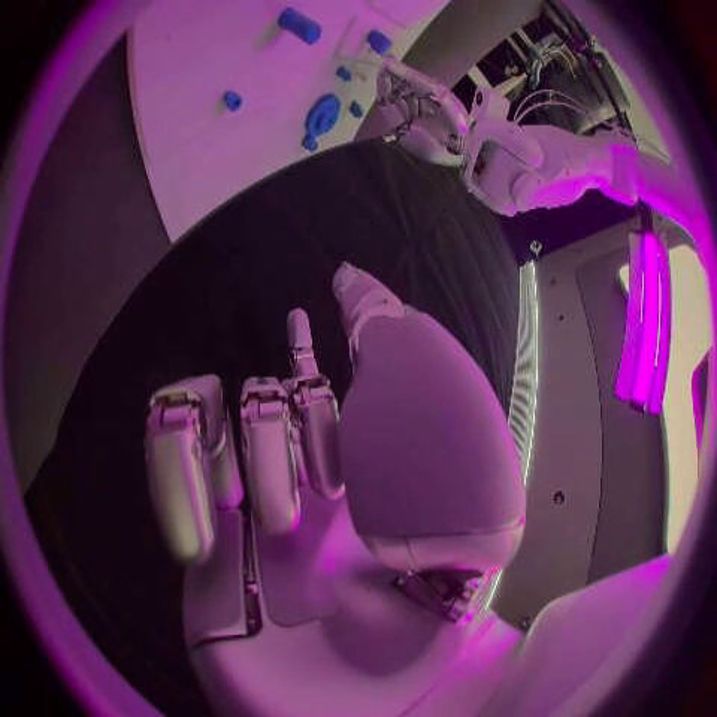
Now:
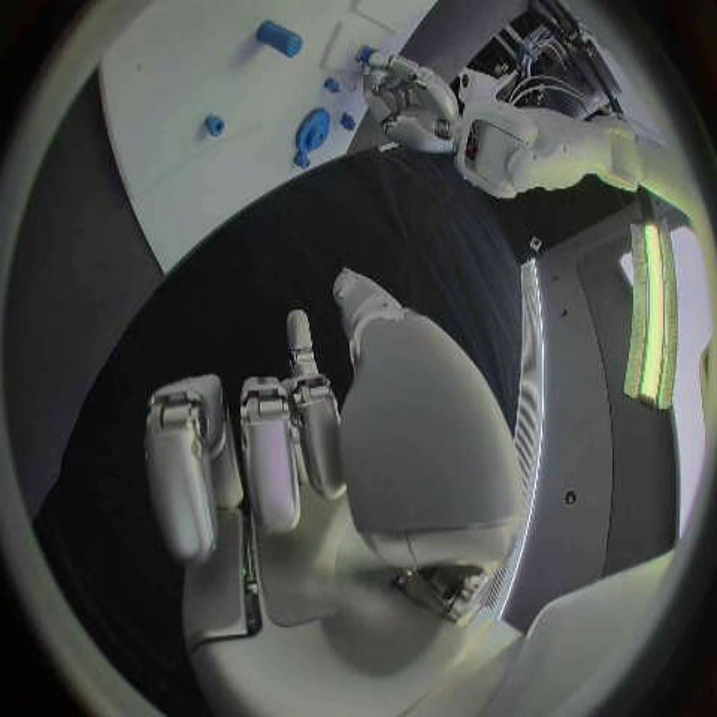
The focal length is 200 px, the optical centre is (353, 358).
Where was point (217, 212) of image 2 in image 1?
[226, 186]
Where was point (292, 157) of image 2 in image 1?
[301, 139]
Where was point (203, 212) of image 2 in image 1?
[214, 185]
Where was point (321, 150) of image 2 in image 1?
[329, 135]
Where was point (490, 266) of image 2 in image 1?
[489, 266]
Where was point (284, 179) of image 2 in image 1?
[293, 160]
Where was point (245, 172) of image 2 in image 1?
[257, 149]
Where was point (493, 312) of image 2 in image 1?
[490, 311]
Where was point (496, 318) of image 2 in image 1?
[493, 317]
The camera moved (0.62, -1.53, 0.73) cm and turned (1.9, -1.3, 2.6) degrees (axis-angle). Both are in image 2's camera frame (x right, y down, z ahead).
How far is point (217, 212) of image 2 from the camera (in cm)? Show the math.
In image 1: (226, 186)
Lens distortion: too large to triangulate
Depth by eye ≈ 19.7 cm
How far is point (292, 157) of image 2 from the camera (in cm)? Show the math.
In image 1: (301, 139)
Lens distortion: too large to triangulate
Depth by eye ≈ 23.7 cm
